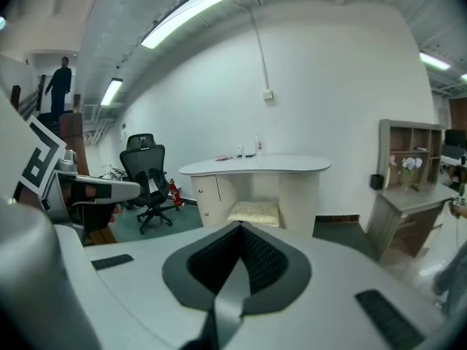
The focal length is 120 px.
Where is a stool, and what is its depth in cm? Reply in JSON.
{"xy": [254, 211], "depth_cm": 81.4}
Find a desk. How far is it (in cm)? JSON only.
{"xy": [256, 167], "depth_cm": 76.8}
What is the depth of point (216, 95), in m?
1.238
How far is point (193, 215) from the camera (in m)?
1.558
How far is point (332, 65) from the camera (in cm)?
74.0
